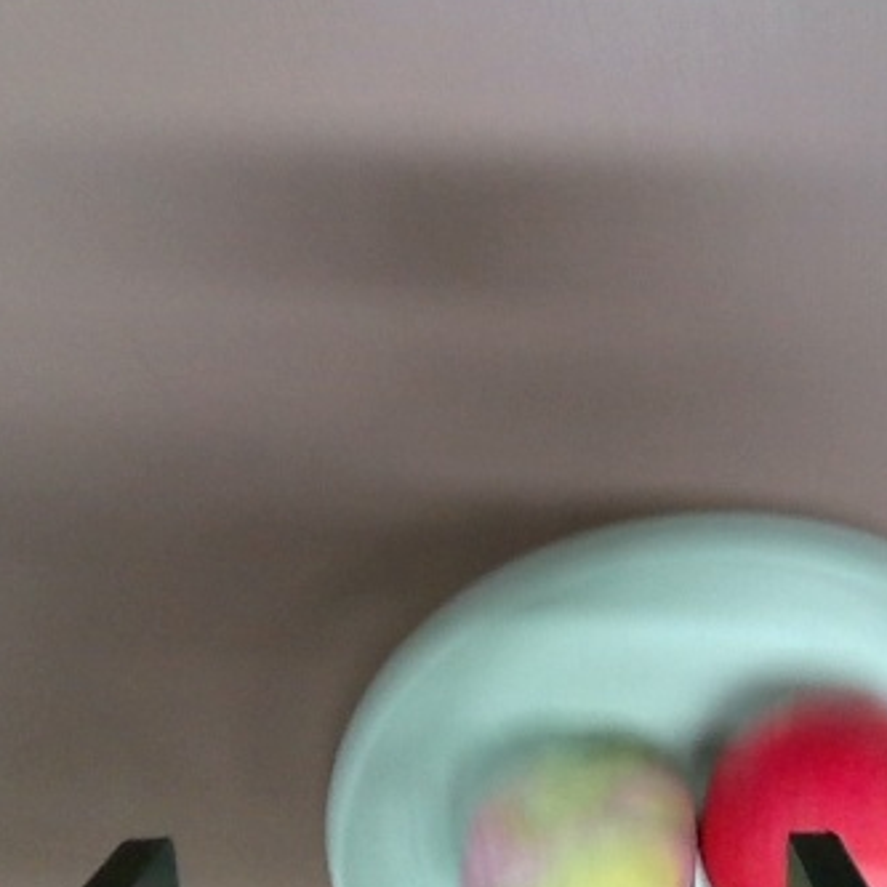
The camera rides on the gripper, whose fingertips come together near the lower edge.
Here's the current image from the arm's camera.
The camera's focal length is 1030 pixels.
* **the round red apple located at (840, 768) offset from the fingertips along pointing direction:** 9 centimeters.
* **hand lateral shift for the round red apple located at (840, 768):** 8 centimeters right.
